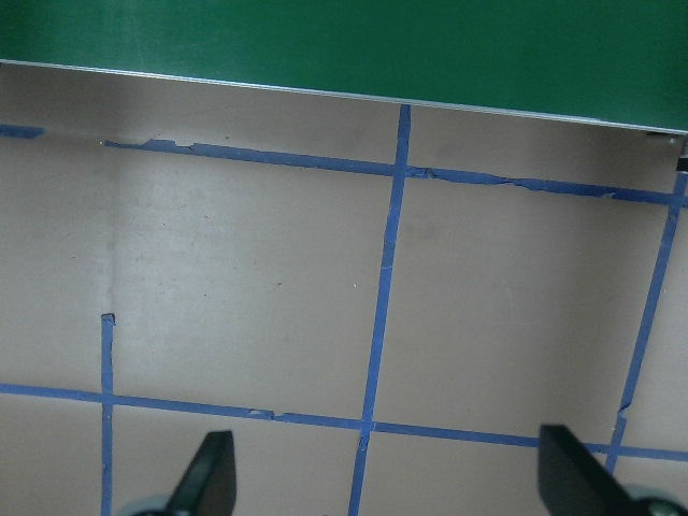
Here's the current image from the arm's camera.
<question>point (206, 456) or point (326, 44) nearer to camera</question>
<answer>Point (206, 456)</answer>
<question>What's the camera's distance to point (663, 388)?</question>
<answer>Around 46.2 centimeters</answer>
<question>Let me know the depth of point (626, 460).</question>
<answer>Around 47.8 centimeters</answer>
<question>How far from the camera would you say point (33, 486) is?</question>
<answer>Around 49.4 centimeters</answer>
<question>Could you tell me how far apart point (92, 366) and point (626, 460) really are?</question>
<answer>Around 51.6 centimeters</answer>
